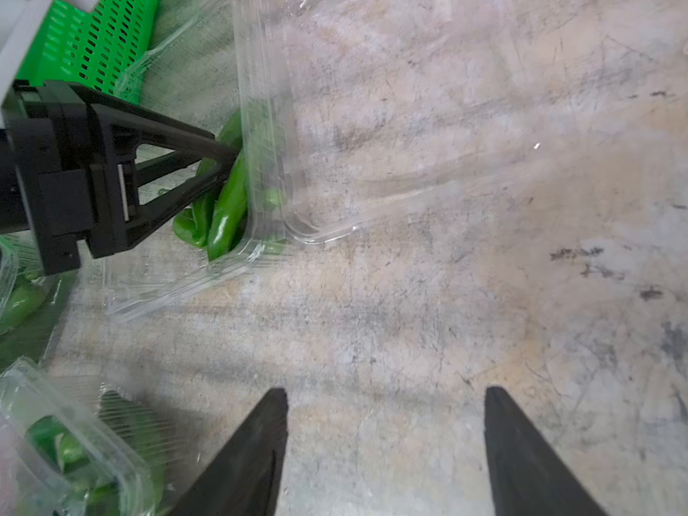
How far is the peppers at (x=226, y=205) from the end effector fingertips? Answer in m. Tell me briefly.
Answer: The gap from the gripper tips to the peppers at (x=226, y=205) is around 0.168 m.
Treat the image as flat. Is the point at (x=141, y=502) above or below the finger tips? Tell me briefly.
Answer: The point at (x=141, y=502) appears below the finger tips in the image.
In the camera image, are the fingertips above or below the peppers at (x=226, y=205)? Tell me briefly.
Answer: In the camera image, the fingertips are below the peppers at (x=226, y=205).
